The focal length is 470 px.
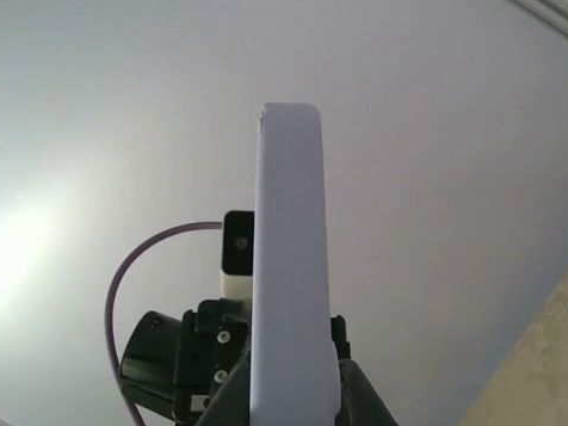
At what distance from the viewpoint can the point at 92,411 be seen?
0.791 meters

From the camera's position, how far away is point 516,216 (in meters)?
0.701

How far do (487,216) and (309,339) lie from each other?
2.314 ft

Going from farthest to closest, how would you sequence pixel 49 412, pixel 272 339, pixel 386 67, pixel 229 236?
pixel 49 412
pixel 386 67
pixel 229 236
pixel 272 339

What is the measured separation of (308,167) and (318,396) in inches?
1.54

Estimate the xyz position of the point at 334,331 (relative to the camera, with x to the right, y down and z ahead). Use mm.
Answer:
(32, 75, 295)

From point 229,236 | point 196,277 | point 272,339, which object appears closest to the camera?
point 272,339

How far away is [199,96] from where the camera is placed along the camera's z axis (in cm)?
70.5

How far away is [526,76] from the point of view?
0.675 m

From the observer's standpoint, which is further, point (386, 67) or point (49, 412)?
point (49, 412)

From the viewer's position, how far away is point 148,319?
0.354 m

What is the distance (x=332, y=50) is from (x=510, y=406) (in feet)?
1.825

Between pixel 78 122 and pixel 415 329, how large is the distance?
0.617 m

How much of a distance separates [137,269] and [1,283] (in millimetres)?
232

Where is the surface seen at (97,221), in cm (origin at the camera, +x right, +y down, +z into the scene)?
(-29.3, 1.3, 74.0)

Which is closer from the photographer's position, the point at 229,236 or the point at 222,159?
the point at 229,236

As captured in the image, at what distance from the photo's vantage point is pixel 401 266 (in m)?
0.723

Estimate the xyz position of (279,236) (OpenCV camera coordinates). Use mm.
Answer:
(-1, 4, 76)

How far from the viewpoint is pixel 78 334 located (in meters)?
0.771

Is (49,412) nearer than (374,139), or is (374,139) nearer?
(374,139)

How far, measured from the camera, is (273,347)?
0.068 meters

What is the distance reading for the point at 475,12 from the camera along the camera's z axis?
0.668m

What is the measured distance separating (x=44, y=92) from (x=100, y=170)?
0.467ft
